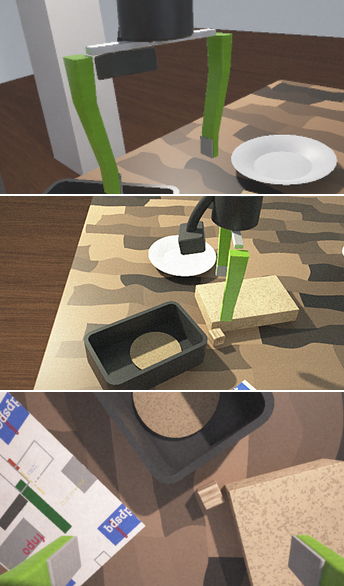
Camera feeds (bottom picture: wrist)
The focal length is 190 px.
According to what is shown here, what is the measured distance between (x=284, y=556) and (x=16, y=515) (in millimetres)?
334

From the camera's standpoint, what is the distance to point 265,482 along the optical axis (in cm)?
17.2

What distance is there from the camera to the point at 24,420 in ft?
0.740

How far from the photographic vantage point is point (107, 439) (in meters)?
0.216

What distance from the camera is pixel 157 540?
9.42 inches

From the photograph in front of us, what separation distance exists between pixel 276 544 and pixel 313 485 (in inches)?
2.59

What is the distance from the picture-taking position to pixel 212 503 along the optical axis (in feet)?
0.638

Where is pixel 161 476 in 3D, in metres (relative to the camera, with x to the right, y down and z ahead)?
(-0.009, -0.011, 0.166)

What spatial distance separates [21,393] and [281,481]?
0.964ft

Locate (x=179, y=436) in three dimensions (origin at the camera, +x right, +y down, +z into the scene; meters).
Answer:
(0.008, -0.055, 0.197)

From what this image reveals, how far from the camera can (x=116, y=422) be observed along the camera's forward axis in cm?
16.0

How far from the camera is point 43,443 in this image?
0.229m

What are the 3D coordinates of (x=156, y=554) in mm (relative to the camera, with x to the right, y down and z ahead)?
(-20, 84, 245)

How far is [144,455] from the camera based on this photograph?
163 mm

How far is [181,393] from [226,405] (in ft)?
0.151

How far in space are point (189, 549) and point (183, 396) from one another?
0.572 feet

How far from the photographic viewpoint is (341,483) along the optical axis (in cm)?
16.2
